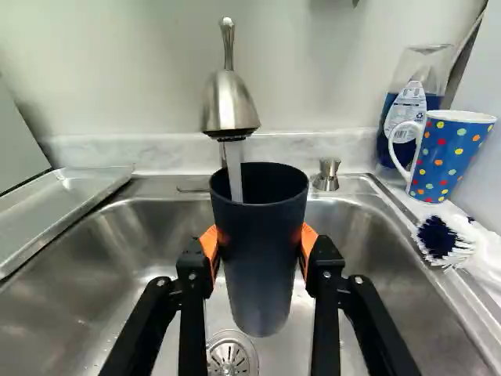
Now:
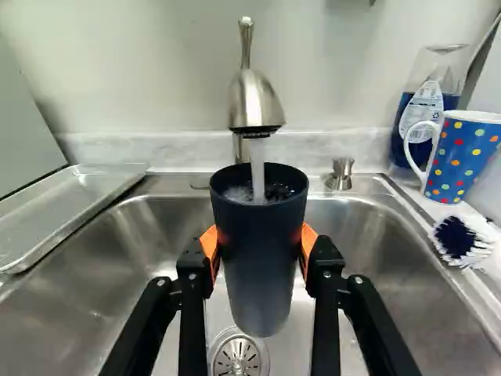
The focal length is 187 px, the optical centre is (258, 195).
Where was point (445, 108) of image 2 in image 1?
[428, 108]
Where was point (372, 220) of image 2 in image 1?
[358, 221]
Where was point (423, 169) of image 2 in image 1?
[408, 169]
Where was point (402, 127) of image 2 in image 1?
[387, 127]
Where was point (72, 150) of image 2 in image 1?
[55, 154]
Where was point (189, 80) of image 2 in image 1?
[173, 81]
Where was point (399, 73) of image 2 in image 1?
[384, 73]
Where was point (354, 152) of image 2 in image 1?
[341, 152]
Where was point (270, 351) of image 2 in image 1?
[259, 355]
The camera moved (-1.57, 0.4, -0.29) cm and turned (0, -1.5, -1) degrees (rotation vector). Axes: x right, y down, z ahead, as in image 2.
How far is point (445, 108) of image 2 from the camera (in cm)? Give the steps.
Match in image 1: (428, 108)
Lens distortion: too large to triangulate
Estimated depth ≈ 31.4 cm
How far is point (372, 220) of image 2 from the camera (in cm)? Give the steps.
Match in image 1: (358, 221)
Lens distortion: small
Without the rotation = (358, 221) rotated by (0, 1.5, 1) degrees = (364, 223)
Parallax in x = 364 - 372 = -8 px, too small to triangulate
Estimated depth ≈ 34.6 cm
